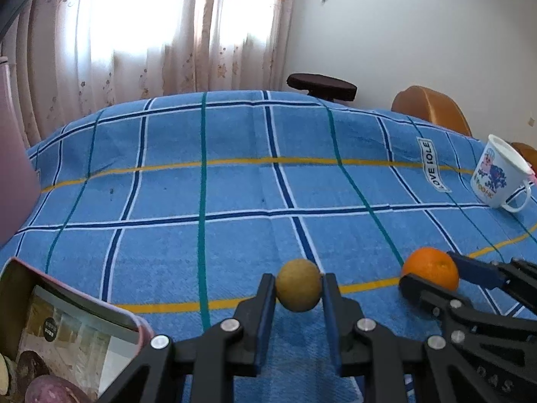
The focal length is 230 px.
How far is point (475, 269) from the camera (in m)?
0.14
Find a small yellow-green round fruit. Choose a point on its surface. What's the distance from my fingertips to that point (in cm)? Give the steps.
Where the fingertips would meet: pixel (297, 282), depth ≈ 13.1 cm
Small yellow-green round fruit: pixel (298, 284), depth ≈ 10.8 cm
Ahead = object depth − fingertip depth = 10.8 − 13.1 = -2.3 cm
Right of the fingertips ≈ 0.0 cm
Down from the fingertips ≈ -0.5 cm
Total distance = √(ahead² + right² + down²) = √((-2.3)² + 0.0² + (-0.5)²) = 2.4 cm
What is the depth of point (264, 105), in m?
0.26
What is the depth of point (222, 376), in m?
0.05
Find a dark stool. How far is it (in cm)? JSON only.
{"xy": [322, 84], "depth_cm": 163.2}
